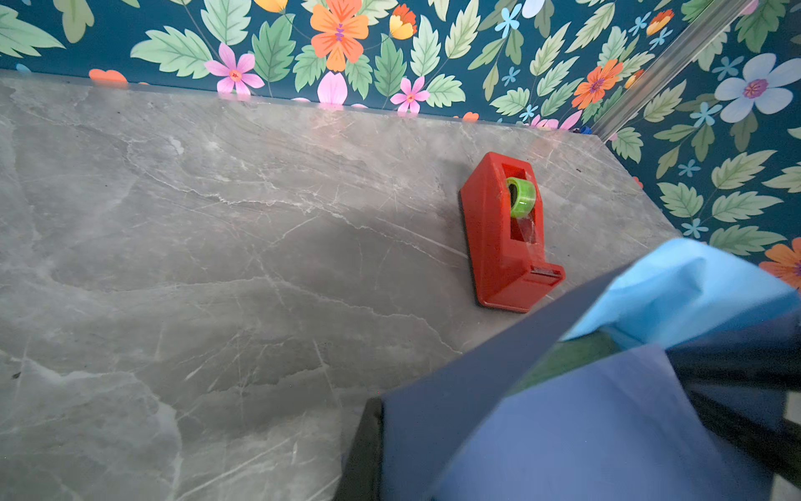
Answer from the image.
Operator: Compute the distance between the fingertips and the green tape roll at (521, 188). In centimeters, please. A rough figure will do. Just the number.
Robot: 26
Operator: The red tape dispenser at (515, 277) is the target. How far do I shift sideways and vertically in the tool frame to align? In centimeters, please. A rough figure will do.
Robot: 12 to the right; 4 down
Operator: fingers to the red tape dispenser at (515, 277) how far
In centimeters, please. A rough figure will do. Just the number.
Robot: 20
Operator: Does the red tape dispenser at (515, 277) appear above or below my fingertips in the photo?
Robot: above
